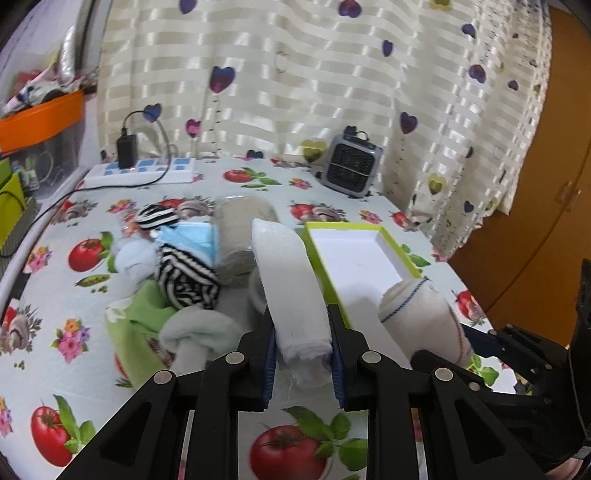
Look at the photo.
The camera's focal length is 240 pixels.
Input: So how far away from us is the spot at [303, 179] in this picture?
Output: 57 cm
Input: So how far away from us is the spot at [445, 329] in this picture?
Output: 13 cm
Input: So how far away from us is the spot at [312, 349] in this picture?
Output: 9 cm
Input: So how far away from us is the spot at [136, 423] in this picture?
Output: 4 cm
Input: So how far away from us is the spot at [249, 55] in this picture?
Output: 39 cm
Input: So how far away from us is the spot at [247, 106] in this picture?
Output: 48 cm
